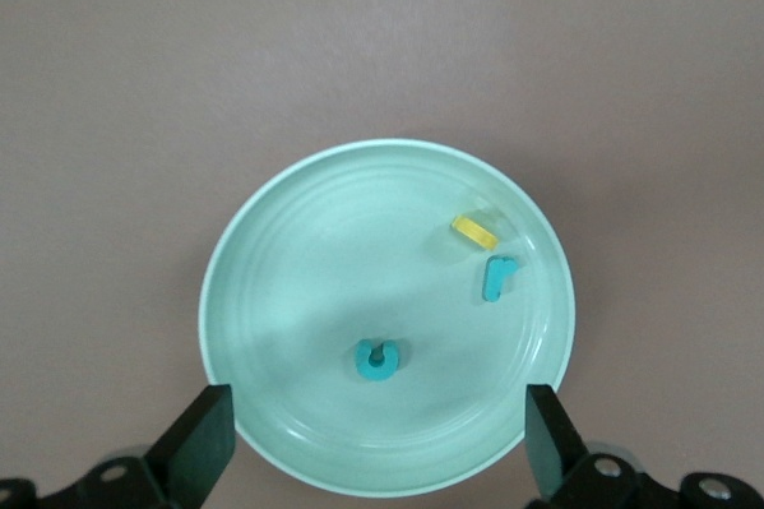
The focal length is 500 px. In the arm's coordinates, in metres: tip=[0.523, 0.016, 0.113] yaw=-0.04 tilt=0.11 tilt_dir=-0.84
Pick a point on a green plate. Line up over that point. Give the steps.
Green plate: at (345, 254)
Spot straight below the gripper: (378, 285)
Error right in the picture ≈ -0.018 m
Error up in the picture ≈ 0.018 m
Picture right, in the arm's axes = (cos(yaw), sin(yaw)) = (cos(-0.04), sin(-0.04)) = (0.999, -0.040)
Picture up, in the arm's axes = (-sin(yaw), cos(yaw)) = (0.040, 0.999)
Move = error right × picture right + error up × picture up = -0.018 × (0.999, -0.040) + 0.018 × (0.040, 0.999) = (-0.017, 0.019) m
Target = tip + move = (0.523, 0.016) + (-0.017, 0.019) = (0.506, 0.035) m
Distance to move = √((-0.017)² + 0.019²) = 0.025 m
Lined up before the move (within 0.02 m)? 0.025 ≥ 0.02, so no
